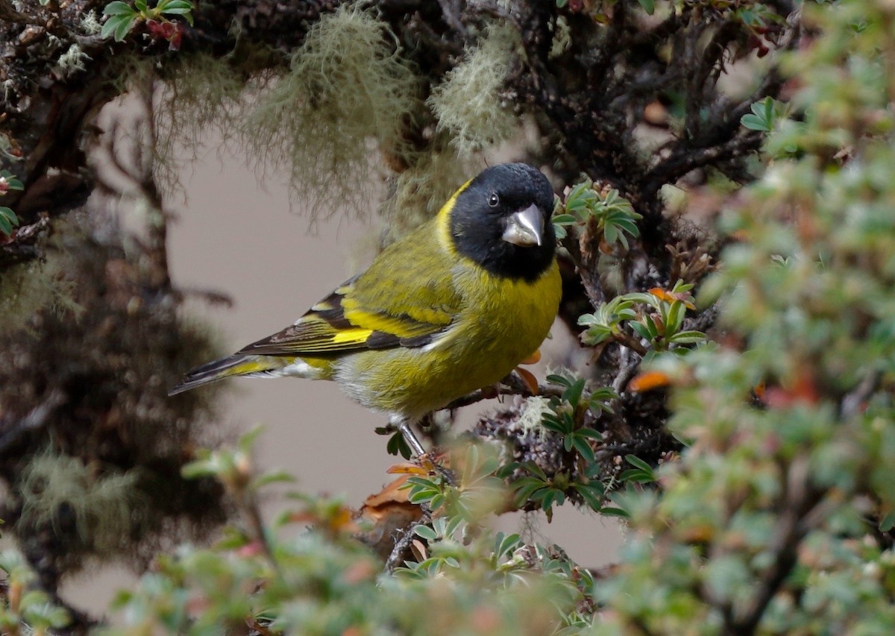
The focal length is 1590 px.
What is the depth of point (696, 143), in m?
0.38
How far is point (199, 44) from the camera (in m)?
0.39
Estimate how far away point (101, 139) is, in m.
0.42
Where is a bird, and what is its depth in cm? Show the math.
Location: (426, 308)
Endpoints: (169, 394), (553, 233)
Apparent size = sqrt((553 - 169)**2 + (394 - 233)**2) = 416 px
True size ~ 11.0 cm
Depth = focal length * true size / apparent size = 1590 * 11.0 / 416 = 42.0 cm
